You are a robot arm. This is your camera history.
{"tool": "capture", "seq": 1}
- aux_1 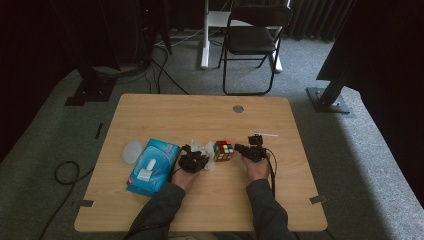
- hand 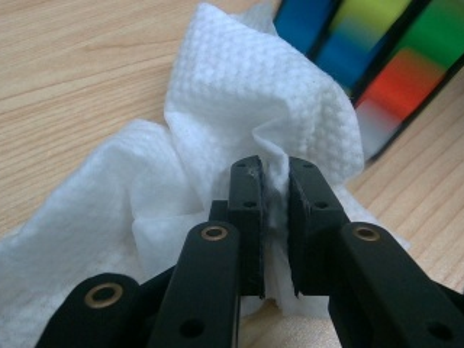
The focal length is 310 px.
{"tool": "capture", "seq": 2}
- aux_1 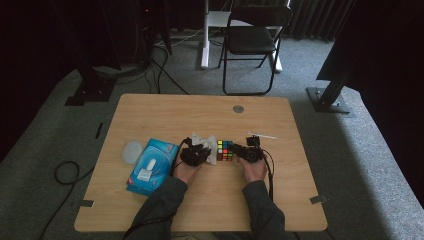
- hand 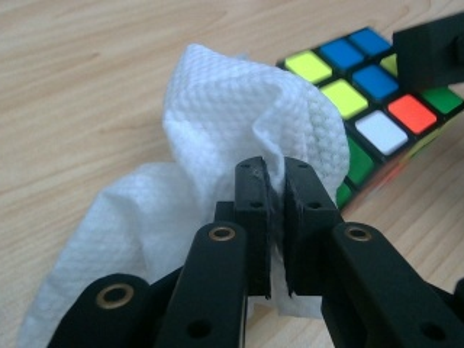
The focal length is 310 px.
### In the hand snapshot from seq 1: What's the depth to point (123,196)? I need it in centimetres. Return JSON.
{"answer_cm": 9.4}

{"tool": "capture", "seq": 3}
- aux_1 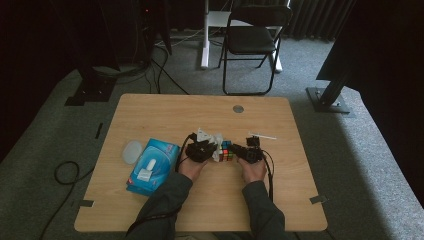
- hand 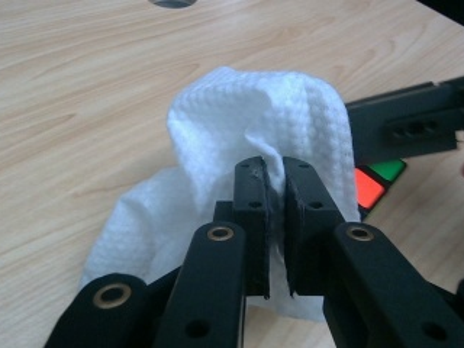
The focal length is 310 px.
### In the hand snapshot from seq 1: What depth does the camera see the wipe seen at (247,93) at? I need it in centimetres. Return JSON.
{"answer_cm": 9.0}

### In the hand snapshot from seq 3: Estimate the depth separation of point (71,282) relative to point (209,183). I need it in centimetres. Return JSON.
{"answer_cm": 5.1}

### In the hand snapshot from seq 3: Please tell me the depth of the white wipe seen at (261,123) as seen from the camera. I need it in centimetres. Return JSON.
{"answer_cm": 8.8}

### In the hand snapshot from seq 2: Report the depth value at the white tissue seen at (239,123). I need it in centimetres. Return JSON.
{"answer_cm": 9.5}

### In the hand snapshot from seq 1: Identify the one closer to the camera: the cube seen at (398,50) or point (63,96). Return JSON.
{"answer": "cube seen at (398,50)"}

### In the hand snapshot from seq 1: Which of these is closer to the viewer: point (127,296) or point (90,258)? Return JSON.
{"answer": "point (127,296)"}

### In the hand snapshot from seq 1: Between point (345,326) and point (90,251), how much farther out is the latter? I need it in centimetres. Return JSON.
{"answer_cm": 2.8}

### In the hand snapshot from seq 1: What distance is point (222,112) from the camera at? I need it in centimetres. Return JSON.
{"answer_cm": 9.5}

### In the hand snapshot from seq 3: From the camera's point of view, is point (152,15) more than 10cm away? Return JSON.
{"answer": true}

